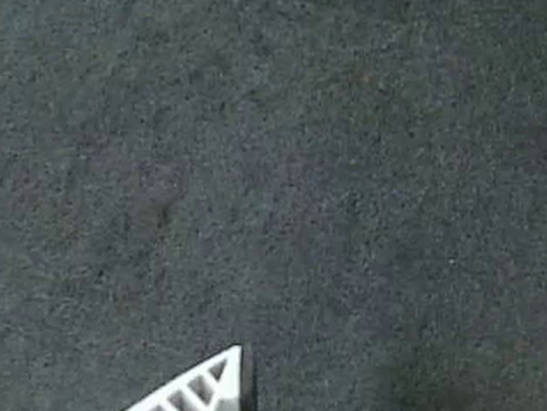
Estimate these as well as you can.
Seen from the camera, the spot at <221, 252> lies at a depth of 186 mm.
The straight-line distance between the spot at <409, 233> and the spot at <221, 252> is 45 mm.
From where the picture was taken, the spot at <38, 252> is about 190 mm away.
